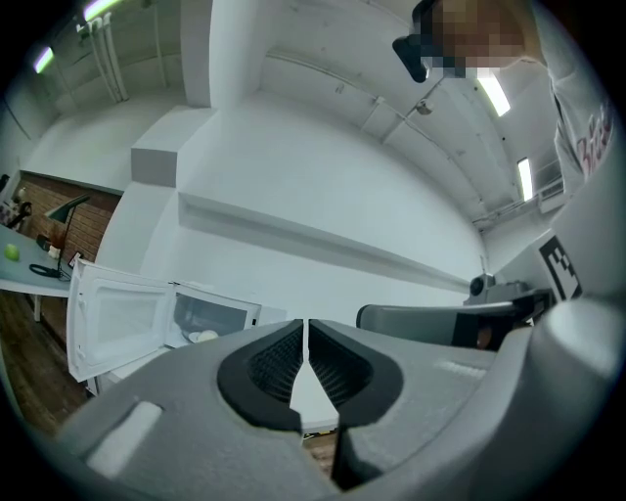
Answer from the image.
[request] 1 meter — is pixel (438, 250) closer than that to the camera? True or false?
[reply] False
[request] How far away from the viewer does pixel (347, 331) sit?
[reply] Approximately 0.09 meters
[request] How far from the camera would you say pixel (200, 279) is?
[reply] Approximately 0.74 meters
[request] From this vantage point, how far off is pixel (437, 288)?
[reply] Approximately 1.47 meters
